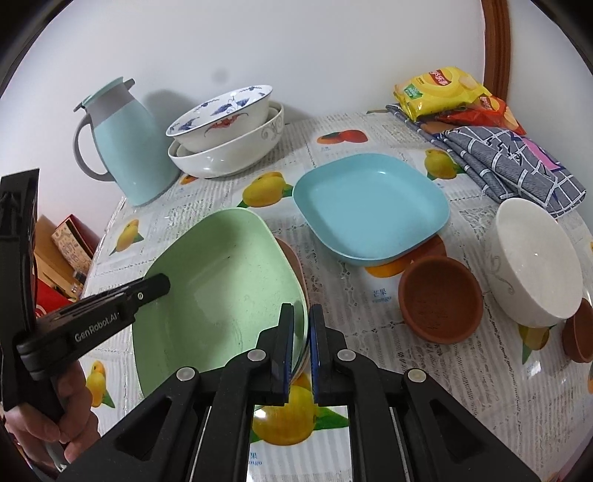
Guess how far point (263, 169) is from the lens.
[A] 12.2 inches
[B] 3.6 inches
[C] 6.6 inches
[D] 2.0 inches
[A]
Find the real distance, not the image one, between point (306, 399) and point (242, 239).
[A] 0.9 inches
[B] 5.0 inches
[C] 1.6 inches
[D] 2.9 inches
[B]
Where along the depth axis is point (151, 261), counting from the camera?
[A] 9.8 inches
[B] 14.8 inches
[A]
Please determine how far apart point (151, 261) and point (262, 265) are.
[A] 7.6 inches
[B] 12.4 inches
[A]
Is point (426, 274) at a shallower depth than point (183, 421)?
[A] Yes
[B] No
[B]
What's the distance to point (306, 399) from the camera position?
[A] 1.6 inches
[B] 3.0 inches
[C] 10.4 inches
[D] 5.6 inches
[D]
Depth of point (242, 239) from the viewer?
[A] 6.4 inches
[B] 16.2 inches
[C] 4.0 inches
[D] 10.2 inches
[A]
